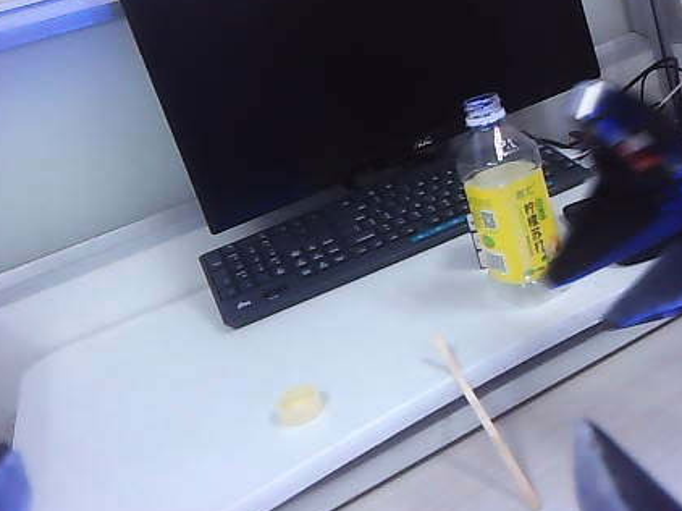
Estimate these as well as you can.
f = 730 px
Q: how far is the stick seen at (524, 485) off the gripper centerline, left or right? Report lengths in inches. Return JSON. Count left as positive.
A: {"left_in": -4.4}
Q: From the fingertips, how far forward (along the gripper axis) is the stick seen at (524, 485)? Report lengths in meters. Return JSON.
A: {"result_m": 0.255}
